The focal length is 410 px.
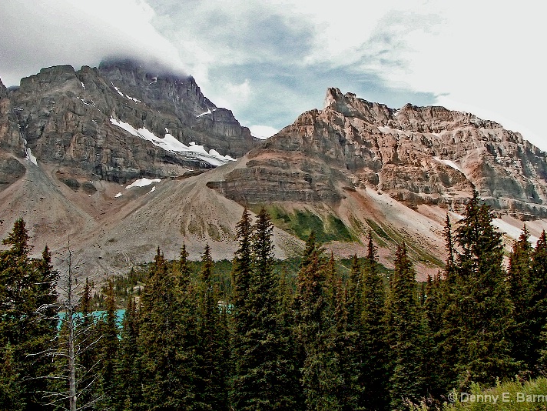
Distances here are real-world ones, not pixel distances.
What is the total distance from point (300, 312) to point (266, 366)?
4.08 m

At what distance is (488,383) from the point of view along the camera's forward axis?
2118 cm

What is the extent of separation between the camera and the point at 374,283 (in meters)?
38.3

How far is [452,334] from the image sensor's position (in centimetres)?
2721

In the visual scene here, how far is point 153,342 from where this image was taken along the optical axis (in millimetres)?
27860

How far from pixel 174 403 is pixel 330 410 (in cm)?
998

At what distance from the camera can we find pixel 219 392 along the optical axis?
108 feet

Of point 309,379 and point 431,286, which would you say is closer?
point 309,379

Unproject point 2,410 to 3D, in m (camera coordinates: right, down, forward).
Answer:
(-12.04, 9.12, 18.41)

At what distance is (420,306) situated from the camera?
33.4 metres

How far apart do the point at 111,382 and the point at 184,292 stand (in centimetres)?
1099

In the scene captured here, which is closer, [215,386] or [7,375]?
[7,375]

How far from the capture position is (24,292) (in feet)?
72.3

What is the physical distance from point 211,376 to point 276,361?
744cm

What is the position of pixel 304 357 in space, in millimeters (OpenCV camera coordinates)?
(2275, 11054, 29624)

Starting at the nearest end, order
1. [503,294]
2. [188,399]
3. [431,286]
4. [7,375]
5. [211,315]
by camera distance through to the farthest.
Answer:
[7,375]
[503,294]
[188,399]
[211,315]
[431,286]

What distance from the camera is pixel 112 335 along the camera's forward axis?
124 ft

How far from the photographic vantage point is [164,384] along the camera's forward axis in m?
26.9

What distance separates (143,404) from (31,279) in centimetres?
1163

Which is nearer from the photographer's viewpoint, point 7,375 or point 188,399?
point 7,375

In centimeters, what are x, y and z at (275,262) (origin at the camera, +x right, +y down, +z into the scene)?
(15, 414, 2977)

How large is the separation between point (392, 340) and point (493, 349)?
436 inches

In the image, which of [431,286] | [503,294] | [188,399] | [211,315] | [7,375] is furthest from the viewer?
[431,286]
